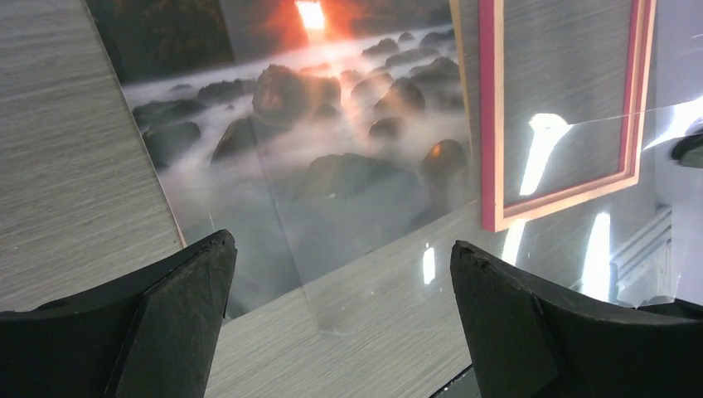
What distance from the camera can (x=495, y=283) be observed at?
0.338 feet

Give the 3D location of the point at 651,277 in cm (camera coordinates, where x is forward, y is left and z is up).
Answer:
(68.7, -58.1, -15.1)

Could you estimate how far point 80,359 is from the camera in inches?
2.48

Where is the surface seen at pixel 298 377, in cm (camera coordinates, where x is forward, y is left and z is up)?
(33.8, 5.1, -16.9)

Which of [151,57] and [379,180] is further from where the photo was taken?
[379,180]

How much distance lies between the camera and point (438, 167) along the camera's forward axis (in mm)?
379

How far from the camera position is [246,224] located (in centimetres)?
28.9

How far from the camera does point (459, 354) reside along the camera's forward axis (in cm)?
44.9

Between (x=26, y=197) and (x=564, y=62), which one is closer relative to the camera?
(x=26, y=197)

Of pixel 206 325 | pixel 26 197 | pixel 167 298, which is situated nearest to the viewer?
pixel 167 298

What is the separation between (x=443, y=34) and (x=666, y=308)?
17.94 inches

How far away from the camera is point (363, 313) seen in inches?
14.32

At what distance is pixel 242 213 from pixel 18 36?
170 millimetres

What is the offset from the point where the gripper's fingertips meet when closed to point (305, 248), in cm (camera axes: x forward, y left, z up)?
(16.9, 3.8, -2.5)

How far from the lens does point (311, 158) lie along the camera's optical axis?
0.306 meters

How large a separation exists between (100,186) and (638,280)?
83.8 centimetres

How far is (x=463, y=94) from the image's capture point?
0.379 meters

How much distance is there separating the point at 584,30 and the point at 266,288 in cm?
51.0

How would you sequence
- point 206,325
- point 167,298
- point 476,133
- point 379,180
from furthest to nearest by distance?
point 476,133, point 379,180, point 206,325, point 167,298

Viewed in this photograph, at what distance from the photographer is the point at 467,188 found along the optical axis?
406 mm

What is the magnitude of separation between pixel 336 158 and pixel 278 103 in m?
0.069

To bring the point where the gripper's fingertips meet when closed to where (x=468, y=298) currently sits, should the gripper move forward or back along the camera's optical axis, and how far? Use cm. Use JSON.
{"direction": "back", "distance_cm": 2.3}

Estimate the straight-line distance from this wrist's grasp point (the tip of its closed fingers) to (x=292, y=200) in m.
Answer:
0.163

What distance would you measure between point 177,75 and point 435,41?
23.8 centimetres

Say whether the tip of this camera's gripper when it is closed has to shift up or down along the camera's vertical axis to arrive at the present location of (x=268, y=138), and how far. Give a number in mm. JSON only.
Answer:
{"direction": "up", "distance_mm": 67}

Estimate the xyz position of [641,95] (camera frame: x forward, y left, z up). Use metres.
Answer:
(0.555, -0.454, 0.163)

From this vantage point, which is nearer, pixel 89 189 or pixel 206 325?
pixel 206 325
